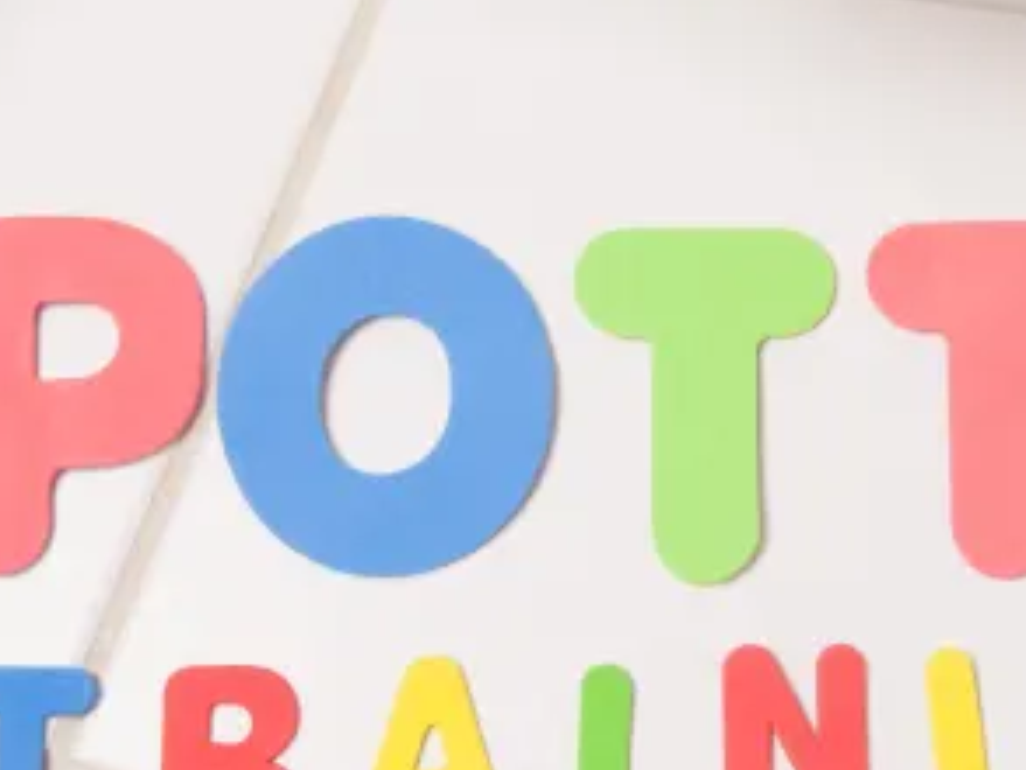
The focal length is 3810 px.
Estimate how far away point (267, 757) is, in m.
0.81
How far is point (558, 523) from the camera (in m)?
0.82
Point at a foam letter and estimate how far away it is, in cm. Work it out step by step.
Position in the image: (705, 369)
Opposite edges: (705, 229), (709, 582)
Size in the image = sqrt((709 - 705)**2 + (582 - 229)**2) = 353 px
Actual size ~ 7.7 cm
Distance from the camera = focal length * actual size / size in the image = 3810 * 7.7 / 353 = 83.1 cm
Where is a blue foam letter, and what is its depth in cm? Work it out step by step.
Position in the image: (470, 432)
Opposite edges: (376, 575), (397, 218)
Size in the image = sqrt((397 - 376)**2 + (575 - 218)**2) = 358 px
Actual size ~ 7.7 cm
Distance from the camera = focal length * actual size / size in the image = 3810 * 7.7 / 358 = 81.9 cm
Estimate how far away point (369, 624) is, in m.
0.82
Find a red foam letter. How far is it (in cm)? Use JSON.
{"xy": [57, 411], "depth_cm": 82.3}
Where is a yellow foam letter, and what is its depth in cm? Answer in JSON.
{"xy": [456, 768], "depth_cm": 81.2}
